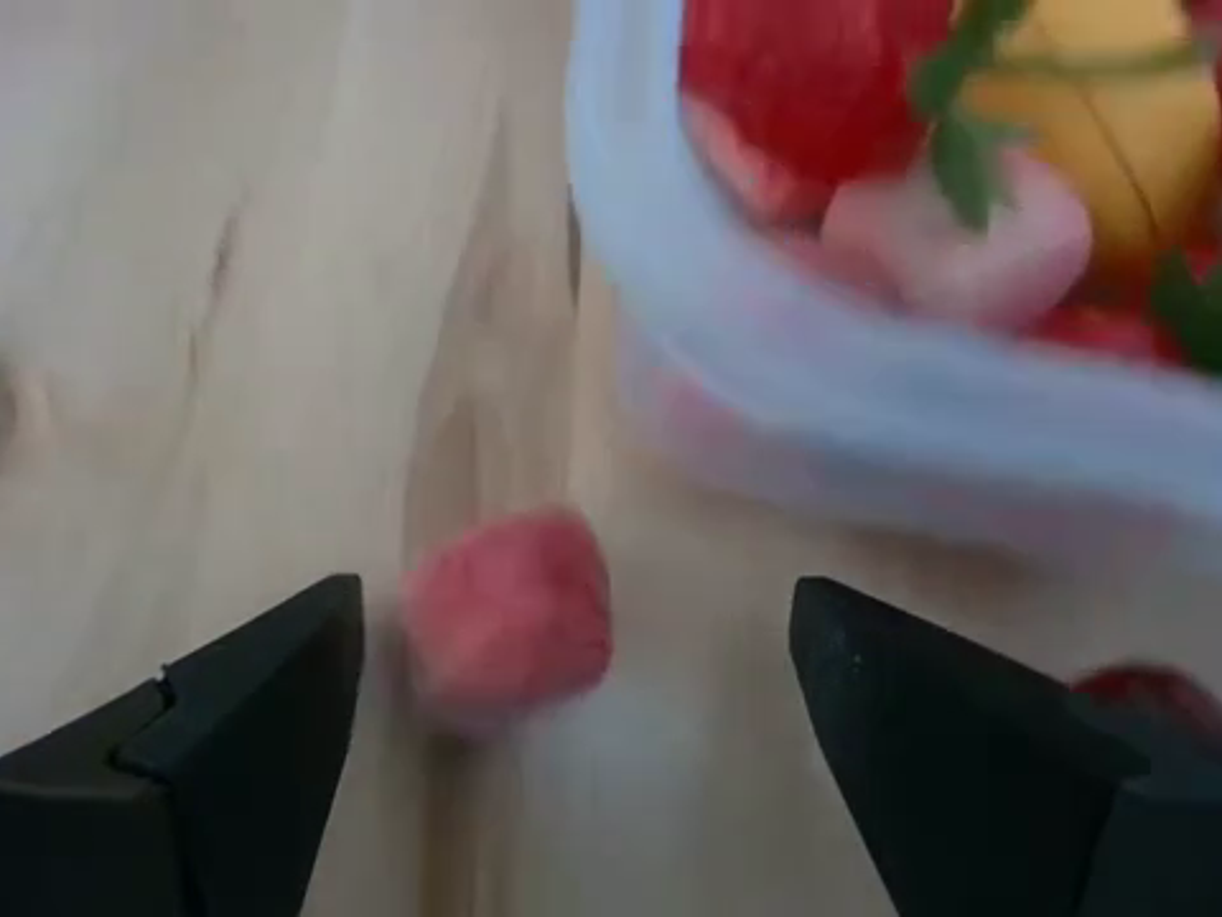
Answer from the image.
the single pink berry located at (505, 620) grasp width: 26 millimeters
